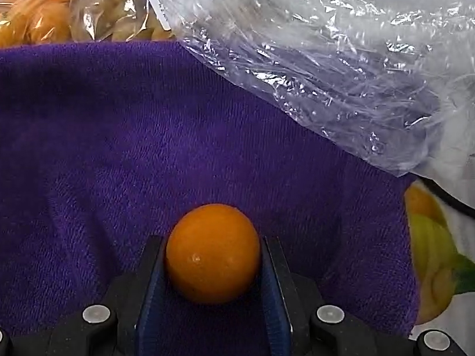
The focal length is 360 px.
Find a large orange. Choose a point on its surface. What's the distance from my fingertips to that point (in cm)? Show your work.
Where the fingertips would meet: at (215, 254), depth ~ 12.9 cm
Large orange: at (213, 246), depth ~ 10.4 cm
Forward = object depth - fingertip depth = 10.4 - 12.9 = -2.5 cm
Right of the fingertips ~ -0.1 cm
Down from the fingertips ~ -1.0 cm
Total distance = sqrt(forward**2 + right**2 + down**2) = sqrt((-2.5)**2 + (-0.1)**2 + (-1.0)**2) = 2.7 cm
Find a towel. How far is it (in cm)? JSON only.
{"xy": [53, 157], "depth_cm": 16.1}
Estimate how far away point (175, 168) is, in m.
0.15
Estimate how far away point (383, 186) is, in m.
0.11
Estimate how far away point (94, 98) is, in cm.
16.9
